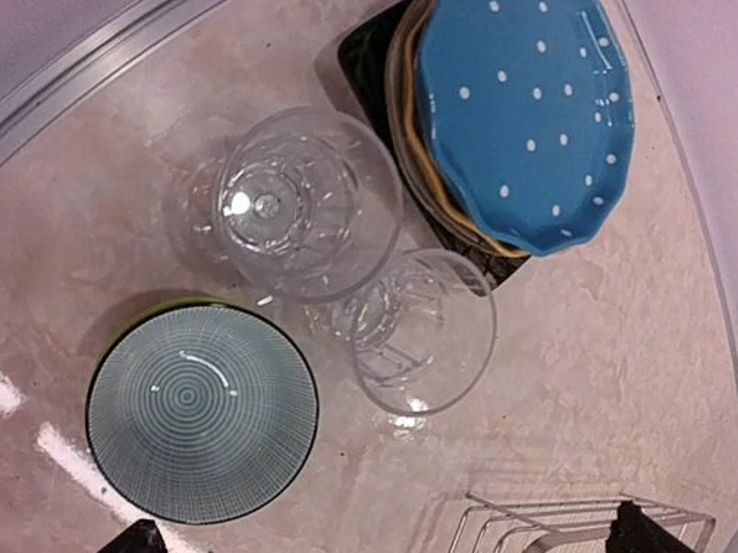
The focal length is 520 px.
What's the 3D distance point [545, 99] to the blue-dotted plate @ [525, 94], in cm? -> 1.9 centimeters
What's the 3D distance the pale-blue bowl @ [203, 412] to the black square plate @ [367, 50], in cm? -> 22.1 centimeters
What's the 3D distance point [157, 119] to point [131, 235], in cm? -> 6.5 centimeters
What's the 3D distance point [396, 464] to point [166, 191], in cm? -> 24.1 centimeters
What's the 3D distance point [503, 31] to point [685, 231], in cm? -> 35.1 centimeters
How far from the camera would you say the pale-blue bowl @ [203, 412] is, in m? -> 0.251 meters
